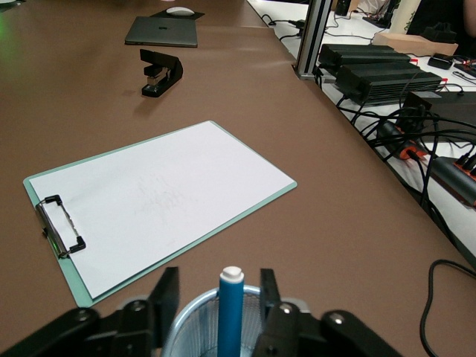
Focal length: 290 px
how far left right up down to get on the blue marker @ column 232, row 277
Right: 0.6cm; up: 0.0cm
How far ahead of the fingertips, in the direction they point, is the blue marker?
0.9cm
